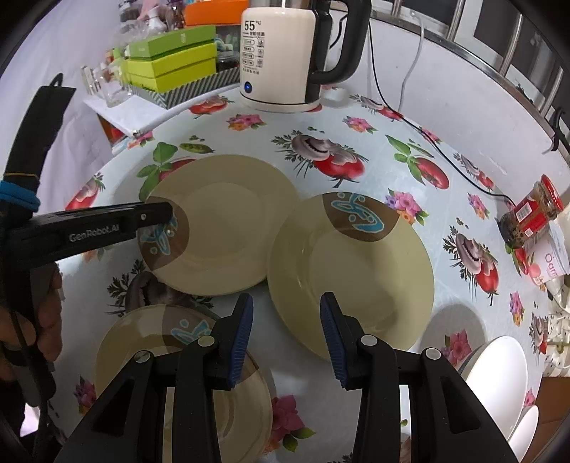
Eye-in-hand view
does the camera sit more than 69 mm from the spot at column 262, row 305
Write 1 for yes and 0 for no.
1
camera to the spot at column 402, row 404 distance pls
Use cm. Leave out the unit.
12.5
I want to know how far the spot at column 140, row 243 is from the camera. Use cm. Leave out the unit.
15.8
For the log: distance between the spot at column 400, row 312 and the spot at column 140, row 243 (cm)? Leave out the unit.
22.4
